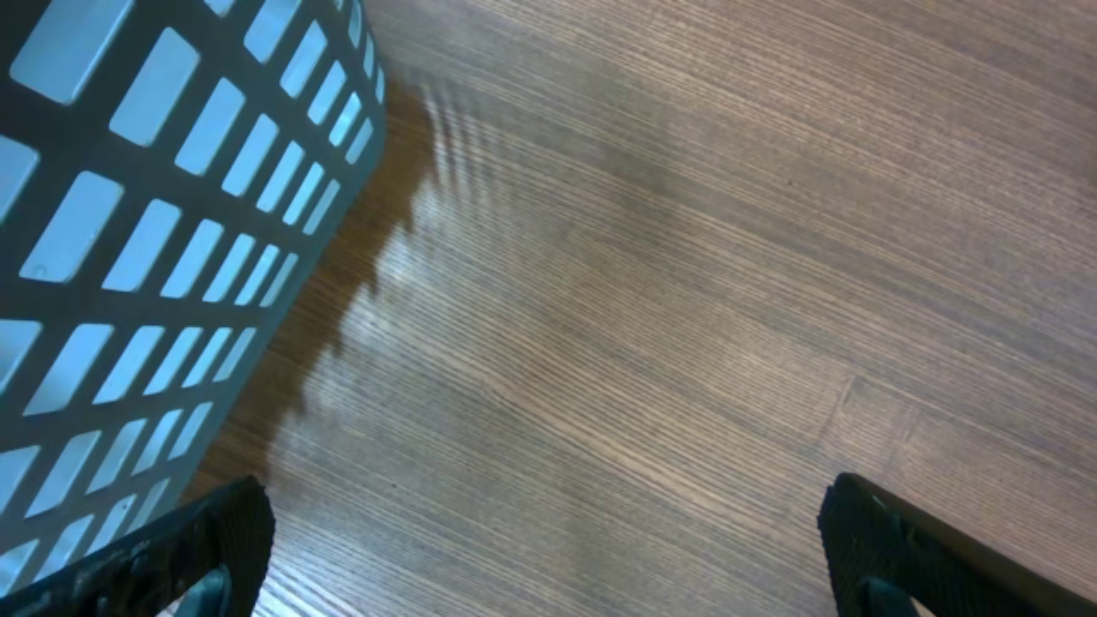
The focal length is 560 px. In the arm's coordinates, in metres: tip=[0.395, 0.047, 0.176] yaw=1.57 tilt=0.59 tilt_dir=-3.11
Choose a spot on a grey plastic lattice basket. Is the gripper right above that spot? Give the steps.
Grey plastic lattice basket: at (192, 119)
Spot straight below the gripper: (553, 424)
Error right in the image ≈ -0.091 m
Error up in the image ≈ 0.086 m
Image right, in the arm's axes = (cos(yaw), sin(yaw)) = (cos(1.57), sin(1.57)) = (0.001, 1.000)
Image up, in the arm's axes = (-sin(yaw), cos(yaw)) = (-1.000, 0.001)
Move = error right × image right + error up × image up = -0.091 × (0.001, 1.000) + 0.086 × (-1.000, 0.001) = (-0.086, -0.091) m
New position = tip + move = (0.395, 0.047) + (-0.086, -0.091) = (0.309, -0.044) m
Length of the move = √((-0.086)² + (-0.091)²) = 0.125 m
Lined up (within 0.02 m)? 0.125 ≥ 0.02, so no
